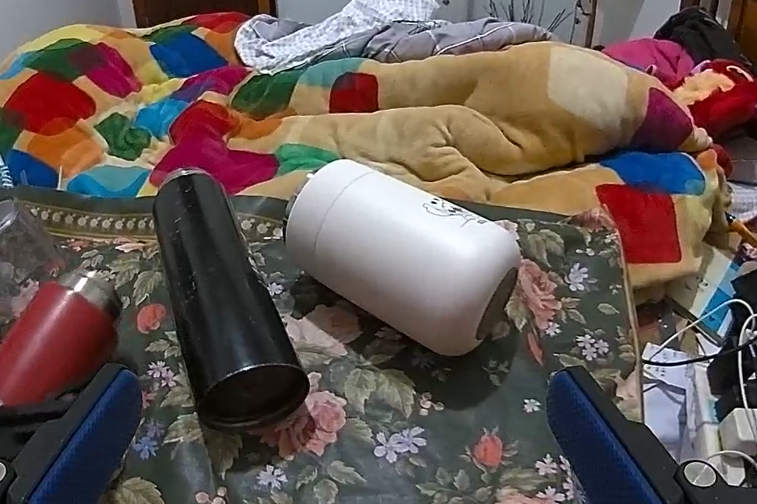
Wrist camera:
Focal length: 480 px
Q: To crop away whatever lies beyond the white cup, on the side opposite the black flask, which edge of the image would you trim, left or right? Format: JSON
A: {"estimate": "right"}
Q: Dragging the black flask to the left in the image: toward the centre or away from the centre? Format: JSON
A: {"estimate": "away from the centre"}
